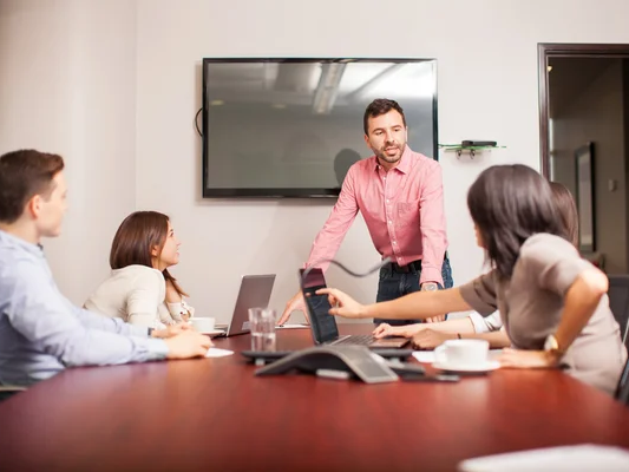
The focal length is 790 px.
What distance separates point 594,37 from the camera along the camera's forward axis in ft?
14.4

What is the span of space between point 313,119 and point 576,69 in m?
3.60

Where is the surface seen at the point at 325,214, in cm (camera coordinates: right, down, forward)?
(6, -12, 433)

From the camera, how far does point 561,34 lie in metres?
4.39

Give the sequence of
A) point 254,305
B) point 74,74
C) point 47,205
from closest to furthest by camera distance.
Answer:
point 47,205
point 254,305
point 74,74

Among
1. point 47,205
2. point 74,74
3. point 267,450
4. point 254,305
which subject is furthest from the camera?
point 74,74

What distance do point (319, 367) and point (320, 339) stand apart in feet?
2.00

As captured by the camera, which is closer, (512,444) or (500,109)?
(512,444)

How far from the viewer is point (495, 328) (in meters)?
2.60

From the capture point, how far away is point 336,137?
428 cm

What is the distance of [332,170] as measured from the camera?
4270mm

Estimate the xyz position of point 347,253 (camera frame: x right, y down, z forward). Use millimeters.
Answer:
(179, 93, 4298)

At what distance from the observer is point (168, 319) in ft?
9.74

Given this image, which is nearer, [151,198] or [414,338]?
[414,338]

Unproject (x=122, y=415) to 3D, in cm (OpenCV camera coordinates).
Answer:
(-31, 29, 126)

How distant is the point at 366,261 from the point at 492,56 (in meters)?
1.33

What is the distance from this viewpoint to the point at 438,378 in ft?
5.19

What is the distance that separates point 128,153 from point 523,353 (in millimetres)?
2921

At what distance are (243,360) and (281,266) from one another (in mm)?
2386

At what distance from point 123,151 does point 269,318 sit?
2402mm

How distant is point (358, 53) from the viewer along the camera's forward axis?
14.2 feet

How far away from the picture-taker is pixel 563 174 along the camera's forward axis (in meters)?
8.56
